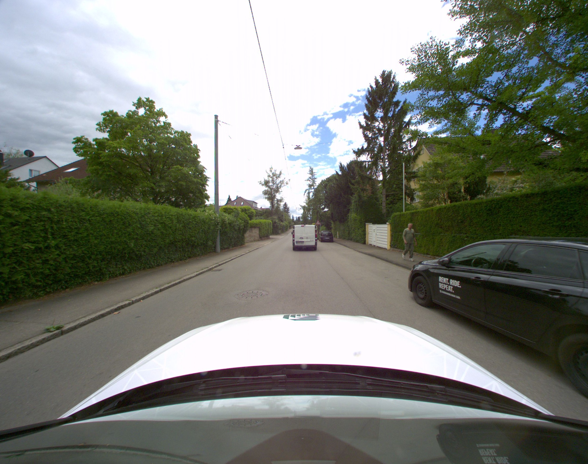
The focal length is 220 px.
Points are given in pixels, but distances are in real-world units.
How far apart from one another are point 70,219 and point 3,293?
1759 mm

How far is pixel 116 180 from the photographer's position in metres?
17.1

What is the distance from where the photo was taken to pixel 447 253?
390 centimetres

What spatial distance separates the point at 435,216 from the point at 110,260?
1251 centimetres

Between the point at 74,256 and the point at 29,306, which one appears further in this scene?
the point at 74,256

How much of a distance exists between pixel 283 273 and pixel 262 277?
3.20ft

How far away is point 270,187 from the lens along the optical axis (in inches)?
2215

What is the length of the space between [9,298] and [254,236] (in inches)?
1016

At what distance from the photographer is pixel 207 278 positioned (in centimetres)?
745

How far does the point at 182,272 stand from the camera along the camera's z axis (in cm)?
806

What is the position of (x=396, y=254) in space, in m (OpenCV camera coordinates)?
(5.48, 1.28, 12.28)

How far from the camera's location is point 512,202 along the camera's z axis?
6415 mm

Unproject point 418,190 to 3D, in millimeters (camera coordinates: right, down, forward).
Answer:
(8709, -2845, 15894)

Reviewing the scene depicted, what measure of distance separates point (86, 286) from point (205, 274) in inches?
127

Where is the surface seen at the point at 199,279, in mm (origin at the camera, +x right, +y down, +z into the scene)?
(-3370, 1638, 7497)

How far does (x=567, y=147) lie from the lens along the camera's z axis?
499cm

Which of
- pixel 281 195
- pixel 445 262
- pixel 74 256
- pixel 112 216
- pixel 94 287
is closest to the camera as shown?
pixel 445 262

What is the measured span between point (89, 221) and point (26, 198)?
1.31 meters

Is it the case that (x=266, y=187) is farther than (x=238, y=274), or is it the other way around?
(x=266, y=187)

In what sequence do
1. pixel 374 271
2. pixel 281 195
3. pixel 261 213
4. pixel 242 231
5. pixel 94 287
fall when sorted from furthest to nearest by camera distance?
1. pixel 281 195
2. pixel 261 213
3. pixel 242 231
4. pixel 374 271
5. pixel 94 287

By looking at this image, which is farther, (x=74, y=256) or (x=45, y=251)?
(x=74, y=256)

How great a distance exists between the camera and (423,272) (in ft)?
14.3

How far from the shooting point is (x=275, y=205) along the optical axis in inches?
2257
